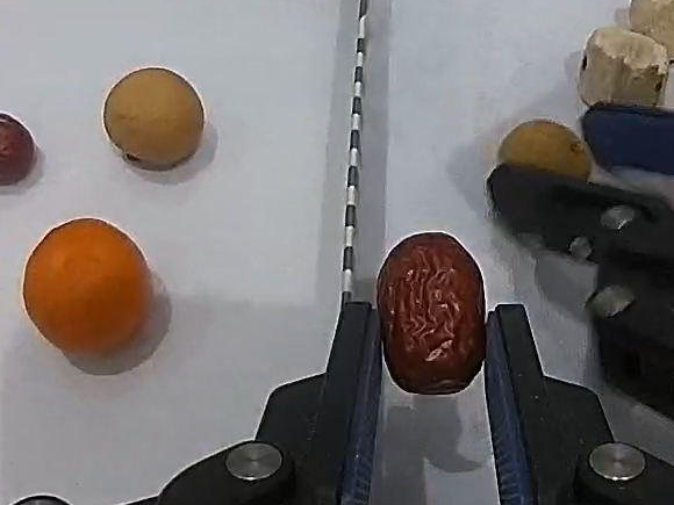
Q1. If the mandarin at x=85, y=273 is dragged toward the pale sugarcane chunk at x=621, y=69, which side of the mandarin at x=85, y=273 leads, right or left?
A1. right

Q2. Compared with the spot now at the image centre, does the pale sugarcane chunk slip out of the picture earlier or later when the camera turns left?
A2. earlier

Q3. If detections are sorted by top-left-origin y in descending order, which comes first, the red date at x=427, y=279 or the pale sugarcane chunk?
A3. the red date

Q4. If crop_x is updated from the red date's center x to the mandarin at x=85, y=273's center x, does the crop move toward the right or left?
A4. left

